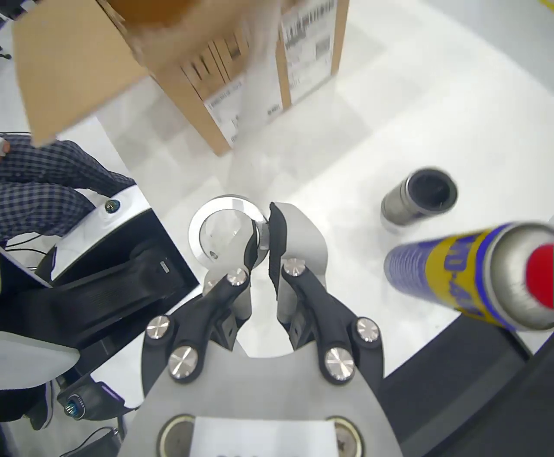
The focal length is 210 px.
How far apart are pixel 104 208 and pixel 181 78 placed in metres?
0.70

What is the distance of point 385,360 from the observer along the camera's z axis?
0.777 feet

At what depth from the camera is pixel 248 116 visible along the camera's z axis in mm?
291

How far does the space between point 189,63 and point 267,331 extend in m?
0.31

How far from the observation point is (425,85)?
0.29m

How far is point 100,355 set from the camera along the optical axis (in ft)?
2.22

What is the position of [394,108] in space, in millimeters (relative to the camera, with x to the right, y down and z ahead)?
(186, -169, 297)

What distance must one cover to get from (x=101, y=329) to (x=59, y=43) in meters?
0.67

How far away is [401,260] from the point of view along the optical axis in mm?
213

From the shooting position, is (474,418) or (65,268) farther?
(65,268)

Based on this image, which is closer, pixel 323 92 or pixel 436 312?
pixel 436 312

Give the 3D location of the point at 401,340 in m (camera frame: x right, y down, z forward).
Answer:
(0.159, 0.145, 0.238)

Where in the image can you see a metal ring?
(223,217)

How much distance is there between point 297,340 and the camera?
8.2 cm

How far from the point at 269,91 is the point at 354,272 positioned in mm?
265

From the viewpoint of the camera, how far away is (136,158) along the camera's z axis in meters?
0.36

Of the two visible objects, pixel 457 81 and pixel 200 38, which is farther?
pixel 457 81

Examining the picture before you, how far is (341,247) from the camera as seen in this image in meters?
0.27
